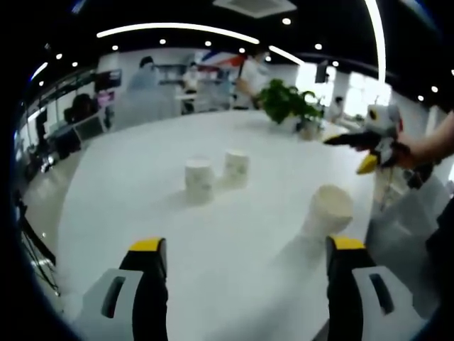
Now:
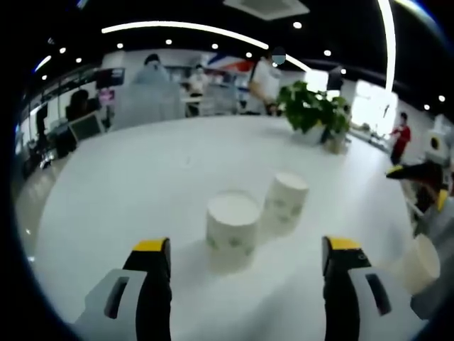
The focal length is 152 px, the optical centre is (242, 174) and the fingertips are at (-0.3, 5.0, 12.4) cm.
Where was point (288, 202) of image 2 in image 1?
[234, 164]
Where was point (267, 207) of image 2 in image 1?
[224, 170]
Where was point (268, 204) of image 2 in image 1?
[224, 167]
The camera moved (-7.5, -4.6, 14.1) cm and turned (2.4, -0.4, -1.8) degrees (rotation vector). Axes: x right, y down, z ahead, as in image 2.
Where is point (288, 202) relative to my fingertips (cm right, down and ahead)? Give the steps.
Match in image 1: (234, 164)
Lens distortion: small
Without the rotation = (234, 164) rotated by (-2.4, 0.4, 1.8) degrees = (235, 170)
Shift in x = 235 - 288 = -53 px
Pixels from centre = 235 - 242 = -7 px
Depth = (focal length × move right - pixels from centre × move ahead) / shift = (152 × (-7.5) - (-7) × 14.1) / (-53) = (-1140 - (-98.7)) / (-53) = -1041.3 / (-53) = 19.6 cm
Right of the camera ≈ 6.2 cm
Down from the camera ≈ 3.8 cm
Offset = (right, down, depth) - fingertips = (6.2, 3.8, 19.6) - (-0.3, 5.0, 12.4) = (6.5, -1.2, 7.2) cm
Between the fingers? no
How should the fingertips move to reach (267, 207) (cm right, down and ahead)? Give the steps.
Match in image 1: (224, 170)
Lens distortion: small
Without the rotation = (224, 170) rotated by (-2.4, 0.4, 1.8) degrees = (225, 176)
Shift in x = 225 - 267 = -42 px
Pixels from centre = 225 - 242 = -17 px
Depth = (focal length × move right - pixels from centre × move ahead) / shift = (152 × (-7.5) - (-17) × 14.1) / (-42) = (-1140 - (-239.7)) / (-42) = -900.3 / (-42) = 21.4 cm
Right of the camera ≈ 3.6 cm
Down from the camera ≈ 4.8 cm
Offset = (right, down, depth) - fingertips = (3.6, 4.8, 21.4) - (-0.3, 5.0, 12.4) = (3.9, -0.2, 9.0) cm
Between the fingers? no
